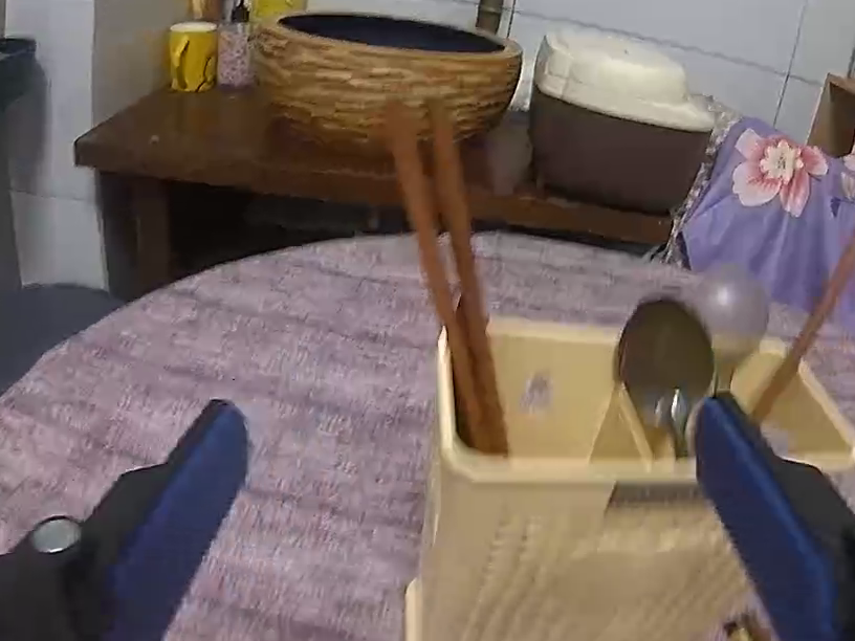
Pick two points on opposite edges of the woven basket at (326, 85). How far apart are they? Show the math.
Actual span ≈ 34.8 cm
Edge pixels: (254, 70), (509, 102)
Span in pixels = √((509 − 254)² + (102 − 70)²) = 257 px
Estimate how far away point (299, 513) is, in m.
0.307
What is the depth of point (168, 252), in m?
0.817
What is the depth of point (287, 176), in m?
0.760
